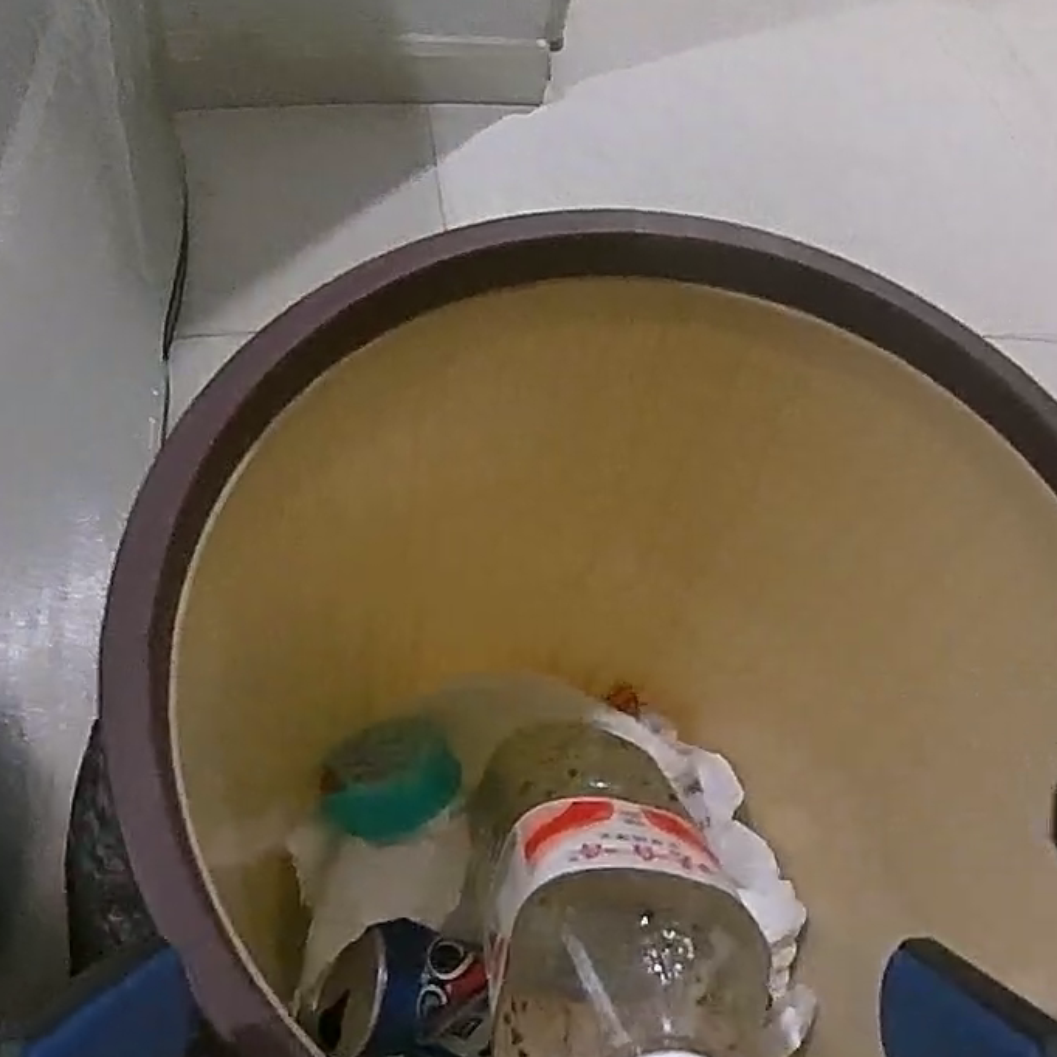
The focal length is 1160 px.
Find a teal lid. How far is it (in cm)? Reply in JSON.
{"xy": [394, 774], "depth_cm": 39.7}
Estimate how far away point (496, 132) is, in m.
1.008
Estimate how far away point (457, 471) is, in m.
0.314
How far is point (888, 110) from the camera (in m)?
1.136
